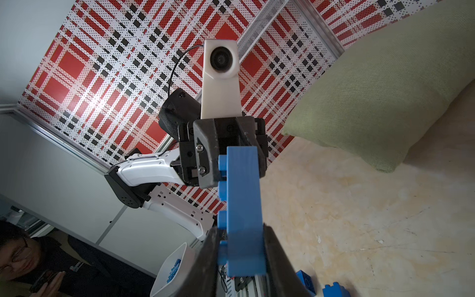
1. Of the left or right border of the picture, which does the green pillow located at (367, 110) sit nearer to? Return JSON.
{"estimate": "right"}
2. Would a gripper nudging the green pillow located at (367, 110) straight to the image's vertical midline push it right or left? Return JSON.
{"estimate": "left"}
